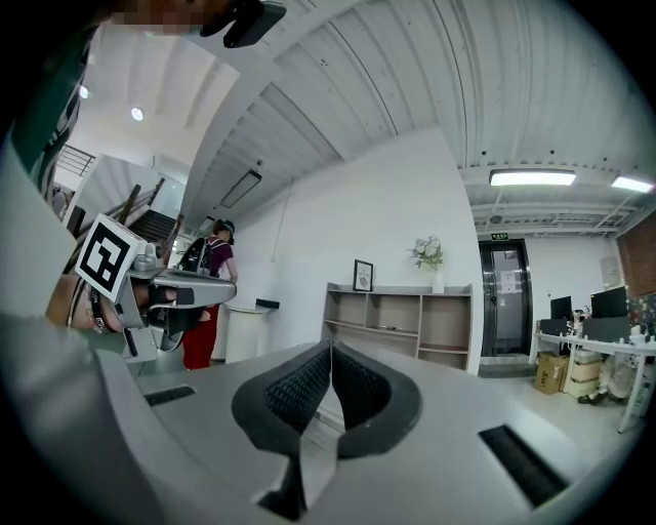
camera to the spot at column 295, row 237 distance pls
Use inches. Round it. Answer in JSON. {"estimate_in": 69}
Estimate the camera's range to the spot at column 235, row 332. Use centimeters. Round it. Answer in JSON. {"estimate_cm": 119}
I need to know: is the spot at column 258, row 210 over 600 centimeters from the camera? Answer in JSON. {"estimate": false}
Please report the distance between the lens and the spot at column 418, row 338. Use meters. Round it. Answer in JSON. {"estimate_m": 0.69}
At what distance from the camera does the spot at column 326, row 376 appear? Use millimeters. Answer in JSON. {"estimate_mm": 90}
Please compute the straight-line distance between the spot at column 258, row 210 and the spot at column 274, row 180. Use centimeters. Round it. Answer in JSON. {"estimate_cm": 76}
